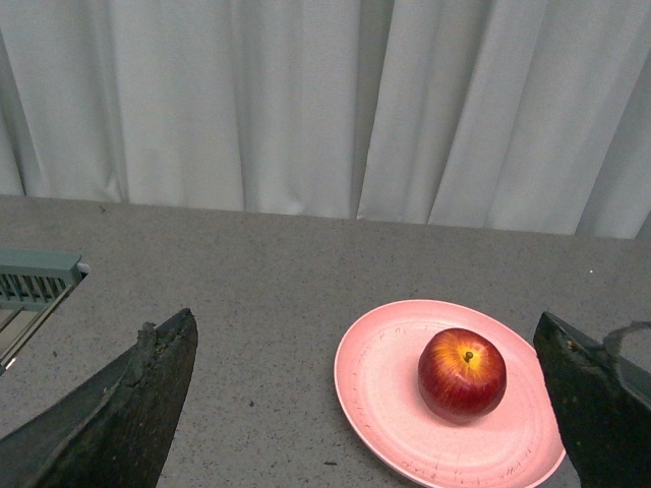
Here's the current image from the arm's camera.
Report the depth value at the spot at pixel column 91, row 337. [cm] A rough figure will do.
around 46 cm

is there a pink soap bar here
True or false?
false

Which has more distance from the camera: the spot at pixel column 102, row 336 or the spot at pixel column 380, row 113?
the spot at pixel column 380, row 113

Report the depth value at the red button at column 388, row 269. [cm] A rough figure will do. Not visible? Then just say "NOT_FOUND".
NOT_FOUND

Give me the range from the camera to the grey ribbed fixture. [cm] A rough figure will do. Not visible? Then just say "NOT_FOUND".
around 57 cm

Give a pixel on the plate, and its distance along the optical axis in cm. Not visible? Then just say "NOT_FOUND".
column 381, row 398, 40 cm

